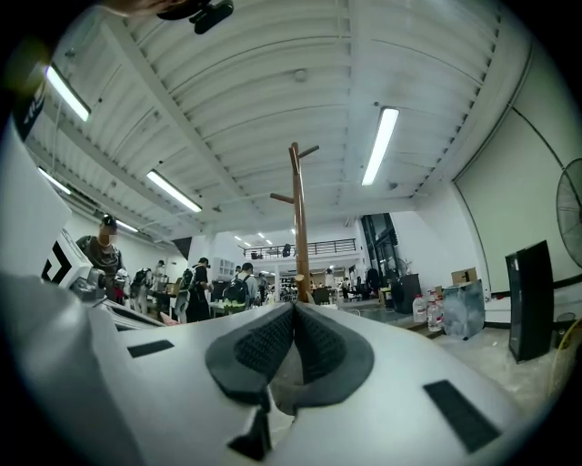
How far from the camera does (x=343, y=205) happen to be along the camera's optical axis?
343.7 centimetres

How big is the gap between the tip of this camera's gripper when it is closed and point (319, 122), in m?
2.160

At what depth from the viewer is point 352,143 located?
1810 mm

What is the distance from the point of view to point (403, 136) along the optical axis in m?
1.562

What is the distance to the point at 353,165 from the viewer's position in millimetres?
2223

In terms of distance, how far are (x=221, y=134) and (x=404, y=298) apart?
197.01 inches

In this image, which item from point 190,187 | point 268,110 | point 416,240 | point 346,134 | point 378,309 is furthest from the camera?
point 378,309

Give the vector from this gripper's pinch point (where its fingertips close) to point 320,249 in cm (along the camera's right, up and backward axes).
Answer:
(149.5, -79.4, -700.0)

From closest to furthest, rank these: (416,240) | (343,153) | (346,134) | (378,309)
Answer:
1. (346,134)
2. (343,153)
3. (416,240)
4. (378,309)

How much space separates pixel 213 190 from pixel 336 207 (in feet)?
9.778

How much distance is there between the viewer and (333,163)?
223.0 cm

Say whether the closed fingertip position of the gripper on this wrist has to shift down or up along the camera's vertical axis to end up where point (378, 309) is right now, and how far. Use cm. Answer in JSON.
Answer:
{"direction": "down", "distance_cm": 248.8}

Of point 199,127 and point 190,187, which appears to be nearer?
point 199,127

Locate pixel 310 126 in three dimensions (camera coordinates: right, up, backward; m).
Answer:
(0.254, 1.481, -1.619)

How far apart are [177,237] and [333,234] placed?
7077 mm

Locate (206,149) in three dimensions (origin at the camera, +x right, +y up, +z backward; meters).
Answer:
(-1.321, 1.301, -1.734)

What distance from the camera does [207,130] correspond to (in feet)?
4.916

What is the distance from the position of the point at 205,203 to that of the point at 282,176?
2.099m

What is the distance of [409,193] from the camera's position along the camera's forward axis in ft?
9.549

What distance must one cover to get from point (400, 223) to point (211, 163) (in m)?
5.312

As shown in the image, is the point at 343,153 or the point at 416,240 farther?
the point at 416,240

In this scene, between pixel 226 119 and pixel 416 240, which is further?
pixel 416 240

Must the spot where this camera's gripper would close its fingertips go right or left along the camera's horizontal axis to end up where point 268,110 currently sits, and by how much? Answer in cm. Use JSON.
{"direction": "left", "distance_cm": 28.9}

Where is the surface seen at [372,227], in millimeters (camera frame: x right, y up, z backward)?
(4187, 301, -6592)

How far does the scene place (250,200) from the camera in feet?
10.145

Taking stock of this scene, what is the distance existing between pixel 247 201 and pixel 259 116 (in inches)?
72.69

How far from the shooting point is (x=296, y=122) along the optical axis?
1.552 metres
